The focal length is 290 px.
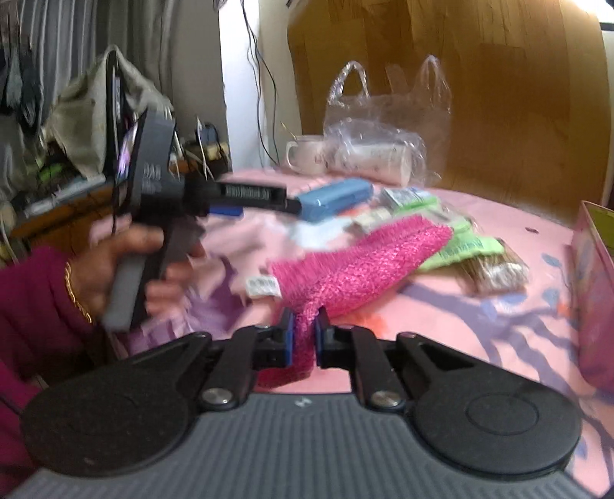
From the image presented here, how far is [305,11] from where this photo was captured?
557mm

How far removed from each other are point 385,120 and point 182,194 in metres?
0.503

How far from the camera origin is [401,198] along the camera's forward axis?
38.2 centimetres

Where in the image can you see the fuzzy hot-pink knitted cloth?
(356, 264)

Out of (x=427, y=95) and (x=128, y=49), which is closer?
(x=427, y=95)

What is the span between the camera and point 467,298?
221 millimetres

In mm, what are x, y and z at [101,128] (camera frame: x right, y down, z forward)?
(-592, -350, 638)

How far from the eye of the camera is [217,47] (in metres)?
0.654

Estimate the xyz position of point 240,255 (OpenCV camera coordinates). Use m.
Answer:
(-0.069, 0.010, 0.313)

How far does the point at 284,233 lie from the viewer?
1.168 feet

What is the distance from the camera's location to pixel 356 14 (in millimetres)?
481

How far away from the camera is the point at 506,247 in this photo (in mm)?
247

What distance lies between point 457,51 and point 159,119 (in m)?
0.525

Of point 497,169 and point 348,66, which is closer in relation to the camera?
point 497,169

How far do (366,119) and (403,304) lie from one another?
1.560 feet

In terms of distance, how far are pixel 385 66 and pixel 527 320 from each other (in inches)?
20.86

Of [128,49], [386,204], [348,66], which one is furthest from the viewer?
[128,49]

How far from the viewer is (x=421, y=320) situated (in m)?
0.206
